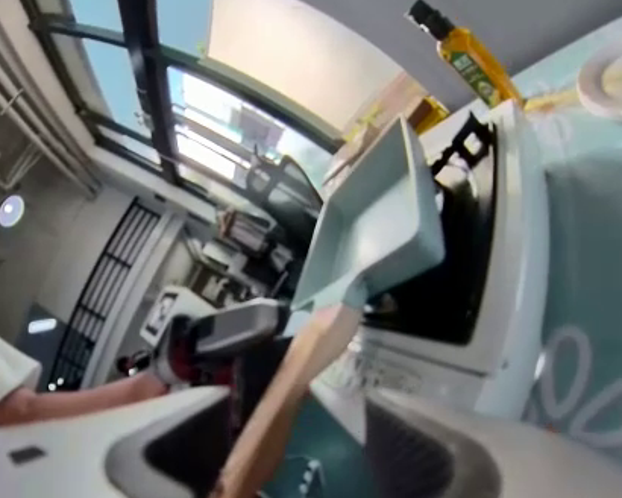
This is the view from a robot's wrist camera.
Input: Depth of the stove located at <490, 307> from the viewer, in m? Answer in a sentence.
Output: The stove located at <490, 307> has a depth from the camera of 0.116 meters.
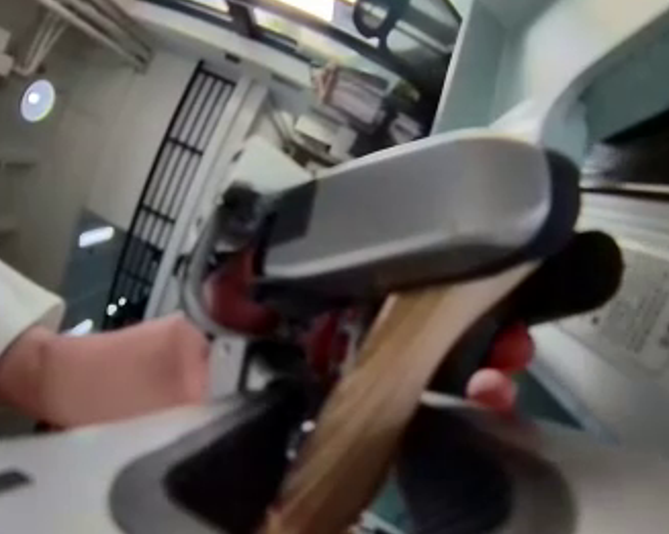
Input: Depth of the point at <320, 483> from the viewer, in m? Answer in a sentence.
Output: The point at <320, 483> has a depth from the camera of 0.079 meters.
